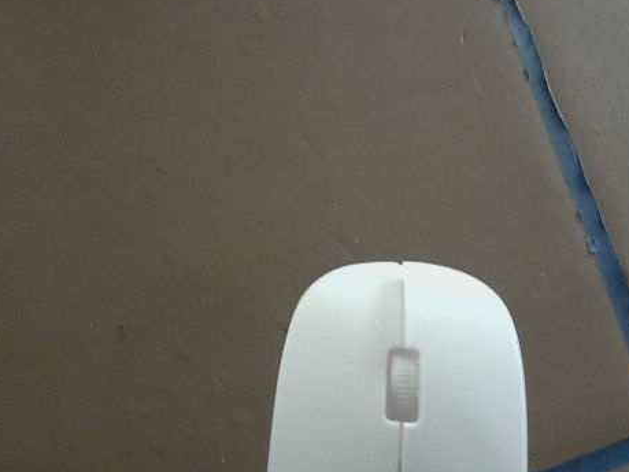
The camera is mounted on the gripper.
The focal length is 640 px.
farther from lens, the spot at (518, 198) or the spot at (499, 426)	The spot at (518, 198)
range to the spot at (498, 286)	10.1 inches
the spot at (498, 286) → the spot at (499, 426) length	6.2 inches
